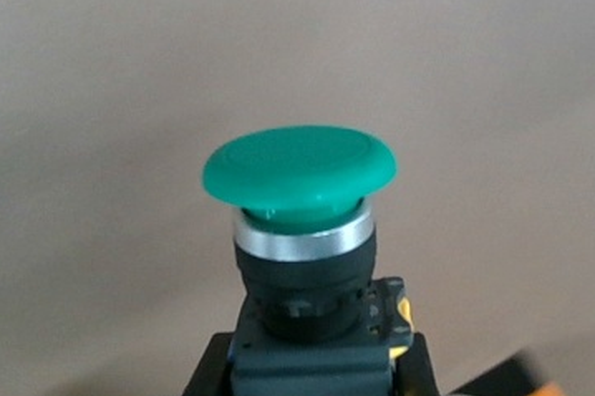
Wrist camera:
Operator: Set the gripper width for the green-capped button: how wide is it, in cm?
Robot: About 3.6 cm across.
